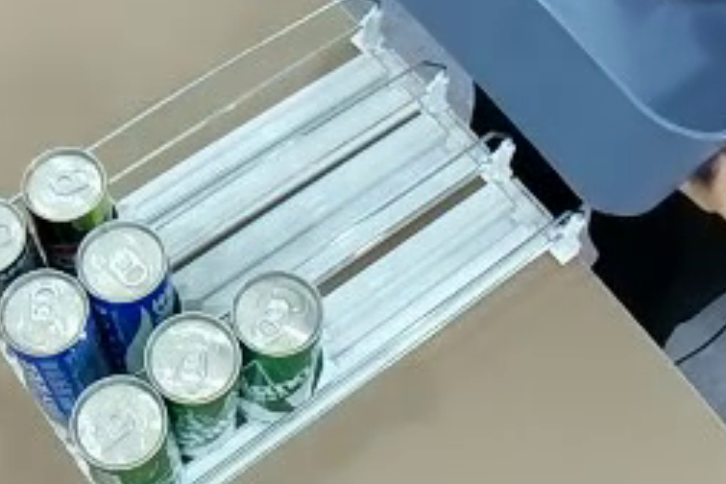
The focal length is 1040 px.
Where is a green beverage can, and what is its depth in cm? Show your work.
Pixel: (194, 358)
Edges: (163, 396), (240, 363)
Size in pixels = sqrt((240 - 163)^2 + (396 - 363)^2) = 84 px
Actual size ≈ 4.5 cm
Distance = focal length * actual size / size in pixels = 1040 * 4.5 / 84 = 55.7 cm
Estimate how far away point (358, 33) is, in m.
0.801
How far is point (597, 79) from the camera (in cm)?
44.7
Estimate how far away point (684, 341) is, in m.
1.678
